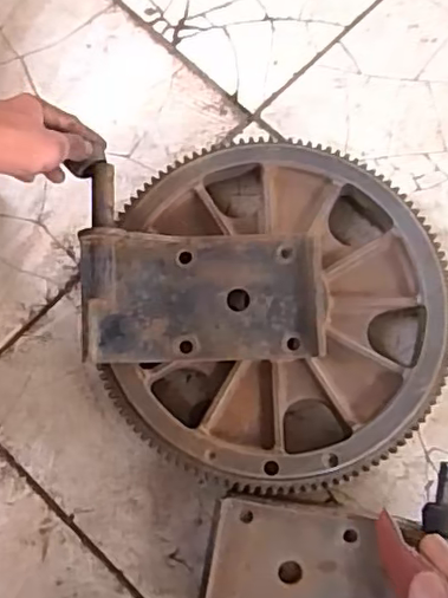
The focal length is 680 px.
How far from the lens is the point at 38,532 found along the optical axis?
586 millimetres

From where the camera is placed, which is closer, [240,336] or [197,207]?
[240,336]

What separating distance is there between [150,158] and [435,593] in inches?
21.71

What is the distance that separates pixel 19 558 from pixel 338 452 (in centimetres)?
29.3

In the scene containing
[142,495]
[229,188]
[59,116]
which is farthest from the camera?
[229,188]

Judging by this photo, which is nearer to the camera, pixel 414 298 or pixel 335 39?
pixel 414 298

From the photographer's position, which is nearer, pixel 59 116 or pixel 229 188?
pixel 59 116

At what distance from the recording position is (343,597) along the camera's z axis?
1.865 feet

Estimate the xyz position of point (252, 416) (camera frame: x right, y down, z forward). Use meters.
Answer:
(0.024, 0.103, 0.588)

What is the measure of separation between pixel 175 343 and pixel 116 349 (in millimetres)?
51

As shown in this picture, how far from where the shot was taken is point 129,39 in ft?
2.413

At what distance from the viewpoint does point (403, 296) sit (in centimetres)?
61.2

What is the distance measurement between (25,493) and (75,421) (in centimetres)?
7.7

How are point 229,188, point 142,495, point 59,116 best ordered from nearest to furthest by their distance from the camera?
point 59,116
point 142,495
point 229,188

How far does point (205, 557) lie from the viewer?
22.37 inches

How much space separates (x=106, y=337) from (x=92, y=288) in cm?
4.5

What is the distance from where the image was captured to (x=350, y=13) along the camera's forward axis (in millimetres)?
747

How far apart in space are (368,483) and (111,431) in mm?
235

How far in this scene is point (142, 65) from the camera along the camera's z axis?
0.723 metres

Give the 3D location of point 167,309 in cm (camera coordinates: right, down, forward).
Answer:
(-5.0, 1.0, 58.5)

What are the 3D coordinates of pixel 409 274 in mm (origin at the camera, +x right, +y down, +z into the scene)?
(165, -21, 614)

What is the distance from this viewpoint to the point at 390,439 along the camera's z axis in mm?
572

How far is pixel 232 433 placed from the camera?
58.1 centimetres
